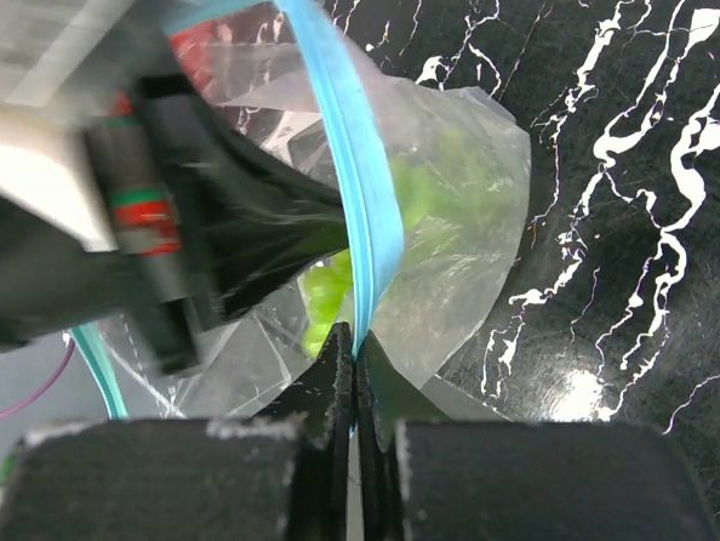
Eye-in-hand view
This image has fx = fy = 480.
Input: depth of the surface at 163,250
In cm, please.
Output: 11.7 centimetres, roughly.
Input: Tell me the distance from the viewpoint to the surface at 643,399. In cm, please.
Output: It's 27.0 centimetres away.
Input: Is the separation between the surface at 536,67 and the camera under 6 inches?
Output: no
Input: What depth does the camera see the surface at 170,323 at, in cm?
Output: About 14.8 centimetres.
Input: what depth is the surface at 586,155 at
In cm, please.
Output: The depth is 28.7 centimetres.
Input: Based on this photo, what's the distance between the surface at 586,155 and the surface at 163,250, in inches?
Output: ~10.2 inches
